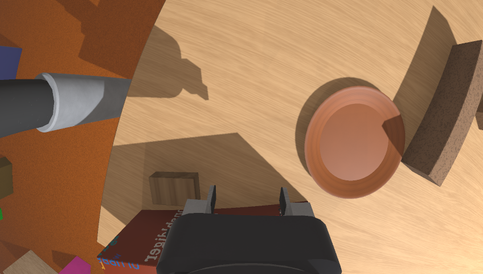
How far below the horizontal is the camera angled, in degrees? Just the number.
79
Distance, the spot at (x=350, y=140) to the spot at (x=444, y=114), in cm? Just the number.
13
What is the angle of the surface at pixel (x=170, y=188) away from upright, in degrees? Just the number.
90
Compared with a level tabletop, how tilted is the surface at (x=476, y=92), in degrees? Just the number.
0
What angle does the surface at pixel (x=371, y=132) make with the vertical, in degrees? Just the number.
90
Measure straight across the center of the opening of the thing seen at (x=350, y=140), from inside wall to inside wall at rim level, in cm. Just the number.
13
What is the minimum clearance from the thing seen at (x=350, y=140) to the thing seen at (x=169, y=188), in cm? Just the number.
12
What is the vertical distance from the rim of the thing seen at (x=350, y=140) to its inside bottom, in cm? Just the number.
1
